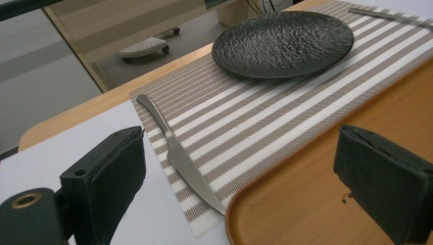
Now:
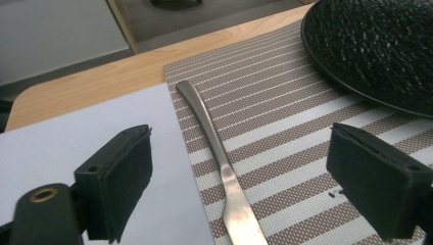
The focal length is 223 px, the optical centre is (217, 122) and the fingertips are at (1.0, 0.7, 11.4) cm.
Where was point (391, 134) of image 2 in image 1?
[268, 95]
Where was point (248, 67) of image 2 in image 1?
[184, 78]
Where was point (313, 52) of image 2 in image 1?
[218, 60]
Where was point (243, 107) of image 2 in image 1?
[180, 101]
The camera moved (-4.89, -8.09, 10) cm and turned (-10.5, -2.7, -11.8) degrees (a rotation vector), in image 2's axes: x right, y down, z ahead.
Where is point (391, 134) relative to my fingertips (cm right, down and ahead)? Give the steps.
Same point in image 1: (268, 95)
Lens distortion: small
Corrected for the turn = (268, 95) rotated by (10.5, 2.7, 11.8) degrees = (290, 65)
Parallax in x = 290 − 391 = -101 px
Pixels from centre = 290 − 217 = 73 px
Depth = (focal length × move right − pixels from centre × move ahead) ÷ parallax = (223 × (-4.89) − 73 × 10) ÷ (-101) = (-1090.47 − 730) ÷ (-101) = -1820.47 ÷ (-101) = 18.0 cm
Right of the camera ≈ 14.3 cm
Down from the camera ≈ 1.0 cm
From the fingertips = (right, down, depth) − fingertips = (14.3, 1.0, 18.0) − (1.0, 0.7, 11.4) = (13.3, 0.3, 6.6) cm
If I closed now, would that point be between the fingertips? no
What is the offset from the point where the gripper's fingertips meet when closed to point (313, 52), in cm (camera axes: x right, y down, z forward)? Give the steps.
Same point in image 1: (218, 60)
Lens distortion: small
Corrected for the turn = (218, 60) rotated by (10.5, 2.7, 11.8) degrees = (247, 16)
Parallax in x = 247 − 313 = -66 px
Pixels from centre = 247 − 217 = 30 px
Depth = (focal length × move right − pixels from centre × move ahead) ÷ parallax = (223 × (-4.89) − 30 × 10) ÷ (-66) = (-1090.47 − 300) ÷ (-66) = -1390.47 ÷ (-66) = 21.1 cm
Right of the camera = (x − centre x) × depth ÷ focal length = (313 − 217) × 21.1 ÷ 223 = 9.1 cm
Down from the camera = (y − centre y) × depth ÷ focal length = (52 − 122) × 21.1 ÷ 223 = -6.6 cm
From the fingertips = (right, down, depth) − fingertips = (9.1, -6.6, 21.1) − (1.0, 0.7, 11.4) = (8.1, -7.3, 9.7) cm
If I closed now, would that point be between the fingertips? no
